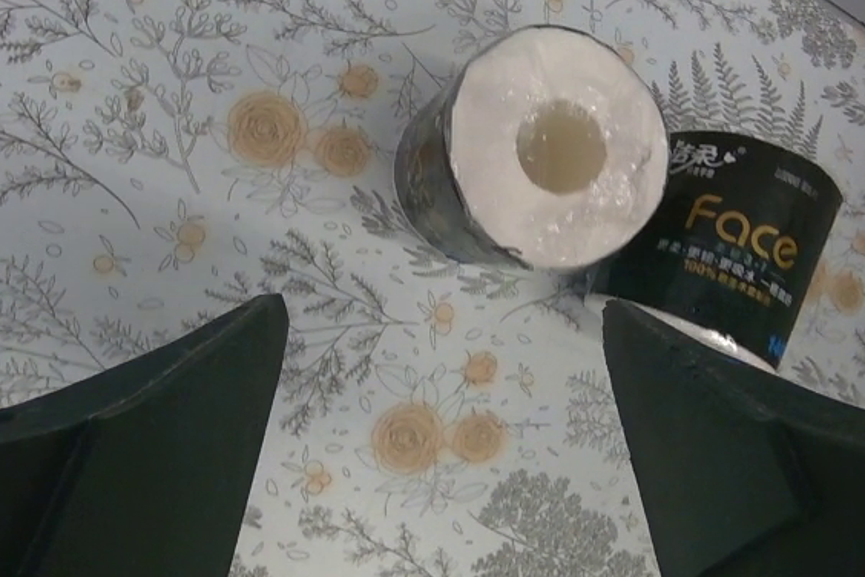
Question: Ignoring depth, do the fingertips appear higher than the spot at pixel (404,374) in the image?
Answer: Yes.

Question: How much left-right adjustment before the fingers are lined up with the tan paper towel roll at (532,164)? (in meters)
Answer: 0.034 m right.

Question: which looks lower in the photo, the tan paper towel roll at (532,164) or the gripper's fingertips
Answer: The gripper's fingertips.

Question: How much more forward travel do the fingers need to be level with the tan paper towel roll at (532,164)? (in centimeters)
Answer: 9.4 cm.

